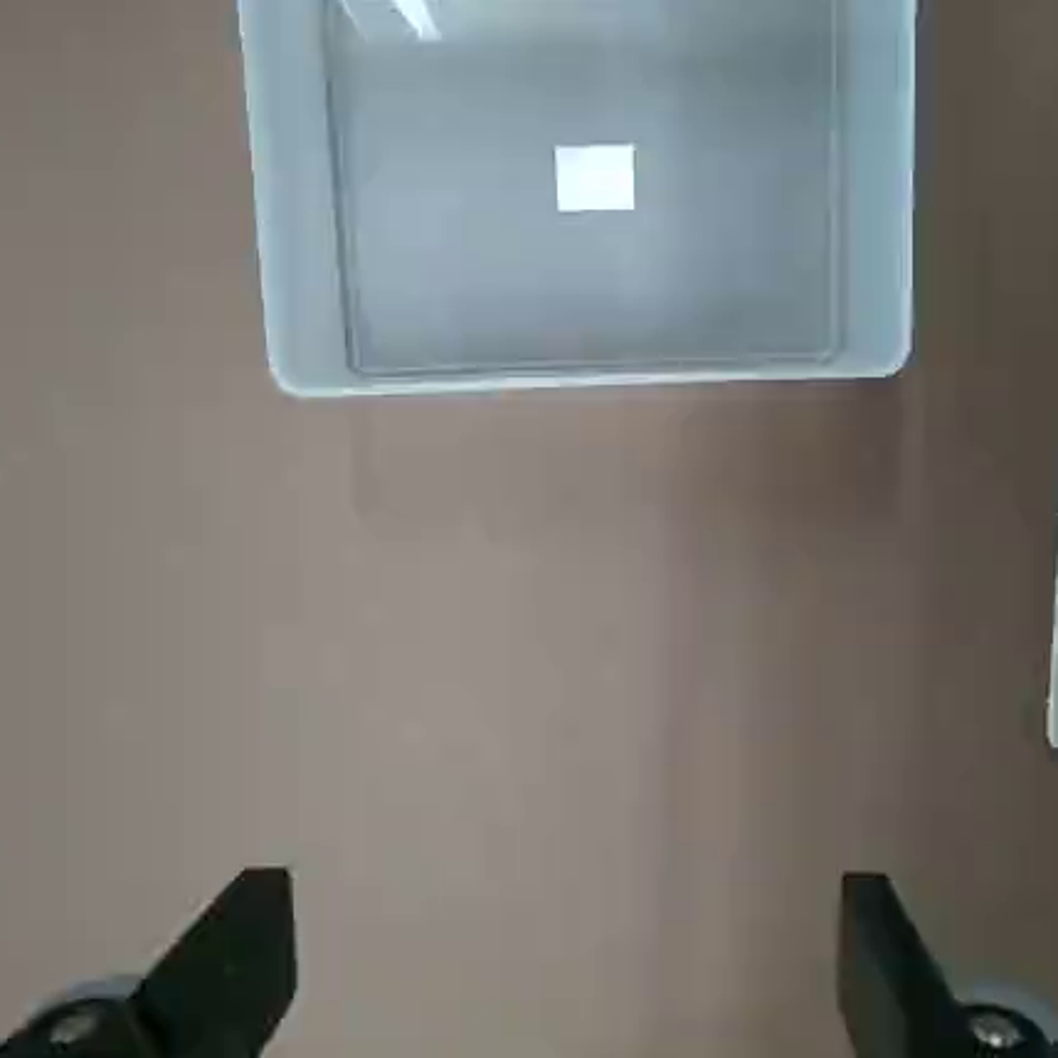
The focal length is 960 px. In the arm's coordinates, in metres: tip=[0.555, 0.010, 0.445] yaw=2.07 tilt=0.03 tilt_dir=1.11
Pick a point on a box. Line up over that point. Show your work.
Box: at (292, 220)
Spot straight below the gripper: (608, 550)
Offset right in the image ≈ -0.163 m
Offset up in the image ≈ 0.183 m
Image right, in the arm's axes = (cos(yaw), sin(yaw)) = (cos(2.07), sin(2.07)) = (-0.479, 0.878)
Image up, in the arm's axes = (-sin(yaw), cos(yaw)) = (-0.878, -0.479)
Move = offset right × image right + offset up × image up = -0.163 × (-0.479, 0.878) + 0.183 × (-0.878, -0.479) = (-0.083, -0.231) m
Target = tip + move = (0.555, 0.010) + (-0.083, -0.231) = (0.472, -0.221) m
Length of the move = √((-0.083)² + (-0.231)²) = 0.245 m
Lined up before the move (within 0.02 m)? 0.245 ≥ 0.02, so no
